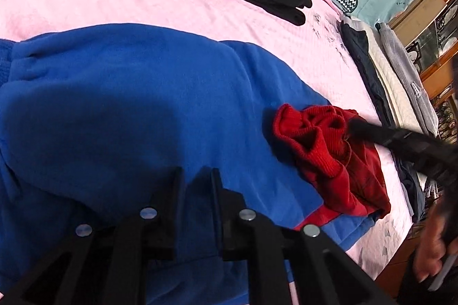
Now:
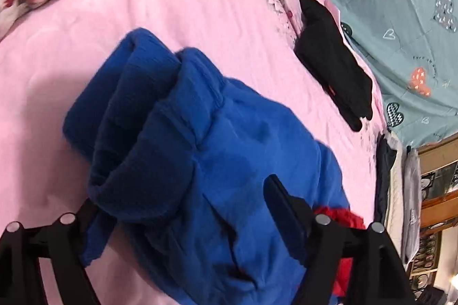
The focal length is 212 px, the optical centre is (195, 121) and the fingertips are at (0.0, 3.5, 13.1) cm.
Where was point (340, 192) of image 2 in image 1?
[304, 91]
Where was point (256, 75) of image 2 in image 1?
[114, 14]
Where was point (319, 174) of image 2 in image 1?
[248, 78]
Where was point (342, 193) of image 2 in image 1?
[308, 92]
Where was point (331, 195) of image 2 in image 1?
[288, 97]
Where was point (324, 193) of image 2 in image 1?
[269, 97]
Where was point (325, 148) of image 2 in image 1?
[244, 45]
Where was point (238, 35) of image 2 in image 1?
out of view
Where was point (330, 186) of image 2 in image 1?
[275, 87]
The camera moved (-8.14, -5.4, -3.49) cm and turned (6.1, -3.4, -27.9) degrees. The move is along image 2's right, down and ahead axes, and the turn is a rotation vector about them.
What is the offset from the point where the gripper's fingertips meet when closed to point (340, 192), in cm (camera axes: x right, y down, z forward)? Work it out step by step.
Same point in image 1: (304, 91)
Lens distortion: too large to triangulate
Depth ≈ 22.9 cm
Right of the camera ≈ 20.0 cm
Down from the camera ≈ 9.7 cm
From the fingertips = (right, down, depth) − fingertips = (20.0, 9.7, 22.9) − (0.0, 3.5, 13.1) = (20.0, 6.2, 9.8) cm
Between the fingers? no
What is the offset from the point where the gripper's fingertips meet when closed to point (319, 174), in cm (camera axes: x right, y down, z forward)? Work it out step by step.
Same point in image 1: (248, 78)
Lens distortion: too large to triangulate
Depth ≈ 20.9 cm
Right of the camera ≈ 14.4 cm
Down from the camera ≈ 6.1 cm
From the fingertips = (right, down, depth) − fingertips = (14.4, 6.1, 20.9) − (0.0, 3.5, 13.1) = (14.4, 2.6, 7.8) cm
Between the fingers? no
